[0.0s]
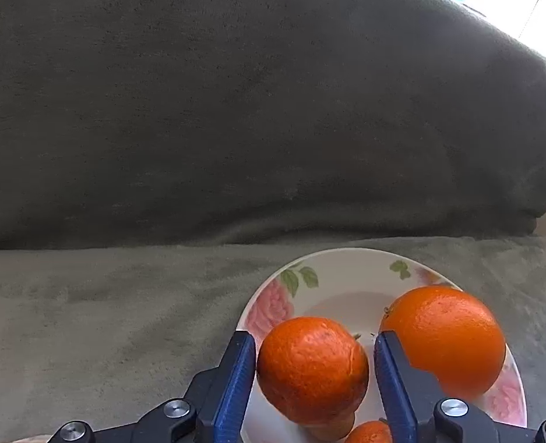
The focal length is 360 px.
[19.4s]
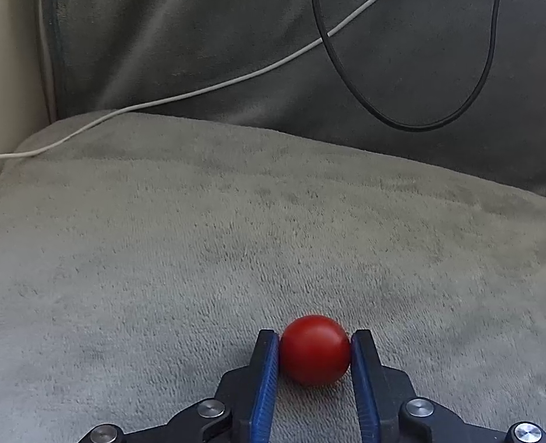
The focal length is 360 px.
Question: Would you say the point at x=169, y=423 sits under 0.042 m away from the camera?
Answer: nope

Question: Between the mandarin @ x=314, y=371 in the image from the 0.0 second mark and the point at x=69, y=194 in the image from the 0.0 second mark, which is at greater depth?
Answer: the point at x=69, y=194 in the image from the 0.0 second mark

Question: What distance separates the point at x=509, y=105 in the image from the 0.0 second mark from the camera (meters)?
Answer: roughly 0.242 m

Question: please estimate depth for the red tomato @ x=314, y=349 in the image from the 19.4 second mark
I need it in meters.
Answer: roughly 0.111 m

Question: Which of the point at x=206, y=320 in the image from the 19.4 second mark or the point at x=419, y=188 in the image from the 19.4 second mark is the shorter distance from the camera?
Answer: the point at x=206, y=320 in the image from the 19.4 second mark

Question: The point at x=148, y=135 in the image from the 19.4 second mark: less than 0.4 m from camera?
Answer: yep

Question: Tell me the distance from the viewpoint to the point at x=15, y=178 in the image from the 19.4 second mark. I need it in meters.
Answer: roughly 0.162 m

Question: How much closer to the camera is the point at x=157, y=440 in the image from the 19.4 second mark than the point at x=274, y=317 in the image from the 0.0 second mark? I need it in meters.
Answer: 0.112 m

